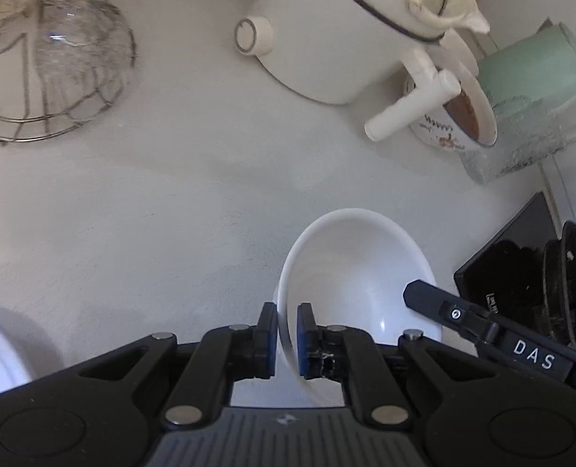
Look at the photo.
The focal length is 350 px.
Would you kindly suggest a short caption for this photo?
Robot gripper reaching for a white cup

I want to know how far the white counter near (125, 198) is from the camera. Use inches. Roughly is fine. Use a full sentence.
The depth of the white counter near (125, 198) is 9 inches.

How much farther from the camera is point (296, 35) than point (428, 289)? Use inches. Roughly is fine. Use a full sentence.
From the camera, point (296, 35) is more distant than point (428, 289) by 3 inches.

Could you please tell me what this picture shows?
A black gripper is at a white, cup-shaped object on a pale surface, with a wire item, white containers and a greenish glass-like object around it.

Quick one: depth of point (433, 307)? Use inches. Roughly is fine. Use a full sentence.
The camera is separated from point (433, 307) by 7 inches.

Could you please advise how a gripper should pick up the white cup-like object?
Grasp it gently by its rim or wall, with a jaw on either side, and avoid squeezing too hard.

